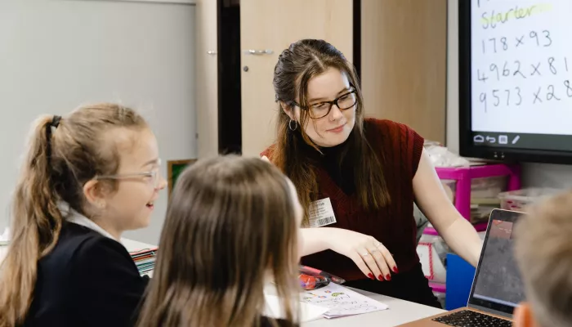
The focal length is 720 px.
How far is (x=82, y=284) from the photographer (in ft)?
4.03

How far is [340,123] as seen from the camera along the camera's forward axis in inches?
75.0

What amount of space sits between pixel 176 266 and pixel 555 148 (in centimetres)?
178

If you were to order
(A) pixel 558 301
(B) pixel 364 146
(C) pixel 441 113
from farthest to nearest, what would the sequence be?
(C) pixel 441 113
(B) pixel 364 146
(A) pixel 558 301

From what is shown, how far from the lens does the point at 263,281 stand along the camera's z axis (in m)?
1.09

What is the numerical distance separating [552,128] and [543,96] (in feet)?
0.37

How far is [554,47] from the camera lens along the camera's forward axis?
2.41 meters

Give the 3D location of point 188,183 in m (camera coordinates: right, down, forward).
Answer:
(-0.15, 0.03, 1.11)

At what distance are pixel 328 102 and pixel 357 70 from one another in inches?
41.8

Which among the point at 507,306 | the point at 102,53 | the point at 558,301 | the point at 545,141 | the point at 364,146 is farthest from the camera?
the point at 102,53

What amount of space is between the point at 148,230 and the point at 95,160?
8.62ft

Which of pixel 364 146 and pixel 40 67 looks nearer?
pixel 364 146

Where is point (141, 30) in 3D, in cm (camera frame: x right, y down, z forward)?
(-77, -71, 382)

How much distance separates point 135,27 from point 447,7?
5.49 ft

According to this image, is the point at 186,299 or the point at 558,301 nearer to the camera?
the point at 558,301

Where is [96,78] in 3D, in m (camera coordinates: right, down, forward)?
(-0.98, -0.44, 3.71)

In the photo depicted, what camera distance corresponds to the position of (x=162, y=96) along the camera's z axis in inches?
154

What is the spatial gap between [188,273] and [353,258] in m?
0.71

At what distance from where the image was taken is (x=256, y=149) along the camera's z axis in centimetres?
336

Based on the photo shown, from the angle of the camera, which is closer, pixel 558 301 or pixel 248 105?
pixel 558 301

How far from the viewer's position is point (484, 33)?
2.66m

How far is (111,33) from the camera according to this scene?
3.73m

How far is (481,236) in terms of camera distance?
2.45 meters
